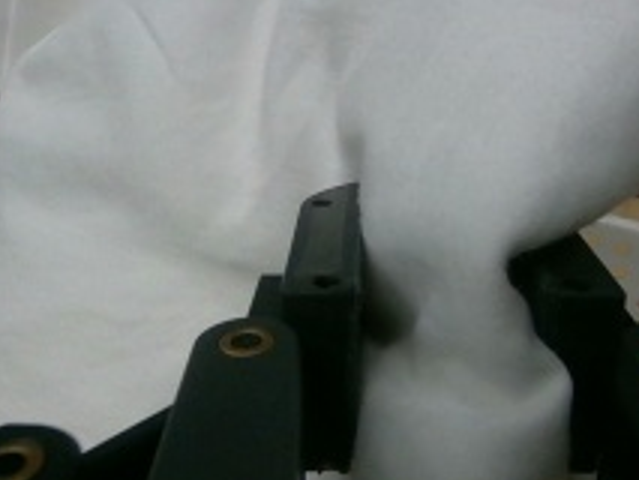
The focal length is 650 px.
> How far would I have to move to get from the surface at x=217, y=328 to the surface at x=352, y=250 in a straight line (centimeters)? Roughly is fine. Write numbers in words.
two centimetres
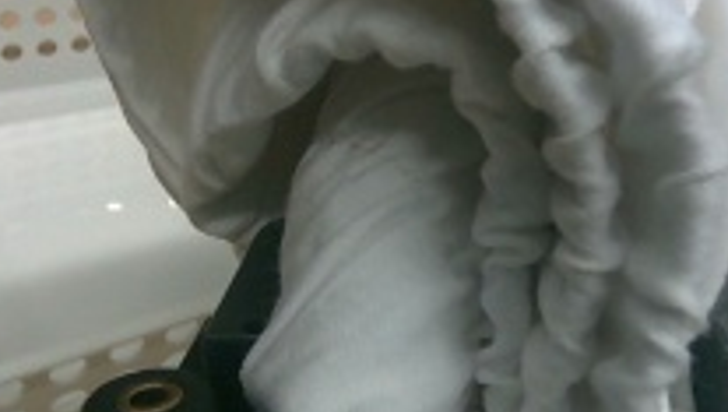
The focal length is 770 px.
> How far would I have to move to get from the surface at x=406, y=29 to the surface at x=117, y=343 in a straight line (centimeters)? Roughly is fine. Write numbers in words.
fourteen centimetres
